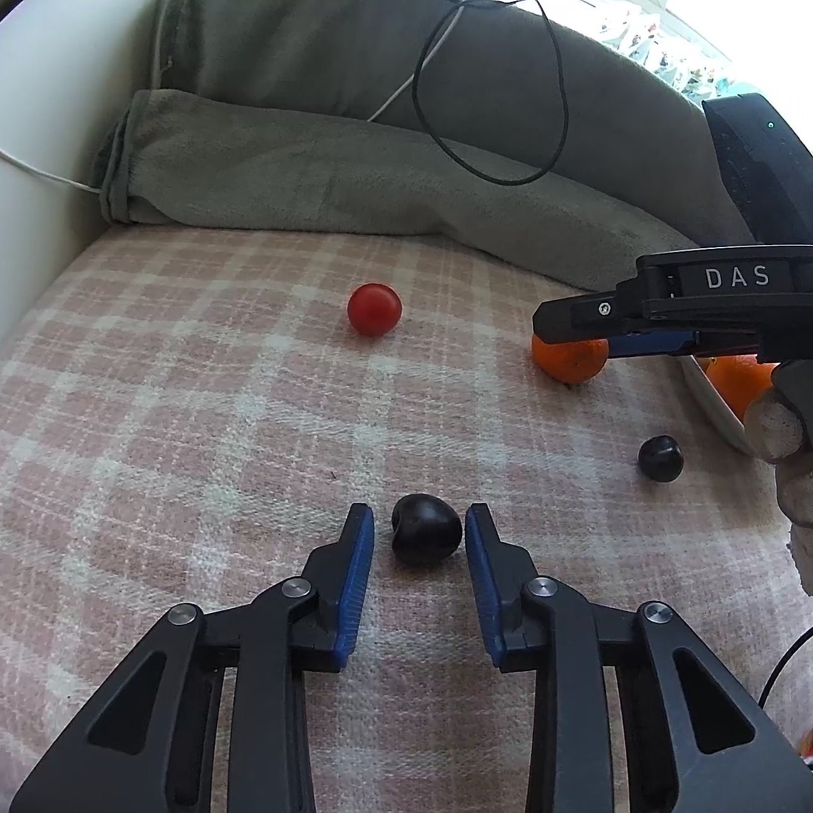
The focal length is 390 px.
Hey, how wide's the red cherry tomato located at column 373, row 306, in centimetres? Approx. 2.6 cm.
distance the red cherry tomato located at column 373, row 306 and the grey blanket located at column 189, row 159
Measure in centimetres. Approx. 17.8 cm.
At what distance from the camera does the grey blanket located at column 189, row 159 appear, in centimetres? Approx. 17.8 cm.
